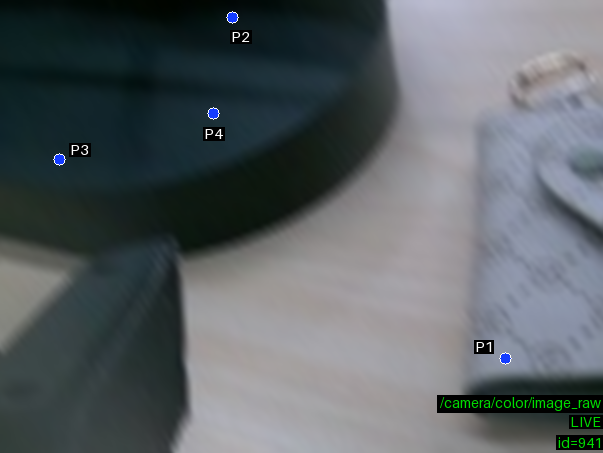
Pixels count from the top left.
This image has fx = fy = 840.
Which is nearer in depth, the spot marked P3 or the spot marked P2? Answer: the spot marked P3
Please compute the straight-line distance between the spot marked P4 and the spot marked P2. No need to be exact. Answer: 7 centimetres
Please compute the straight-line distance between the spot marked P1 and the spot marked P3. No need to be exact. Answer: 20 centimetres
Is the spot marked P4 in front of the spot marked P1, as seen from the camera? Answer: no
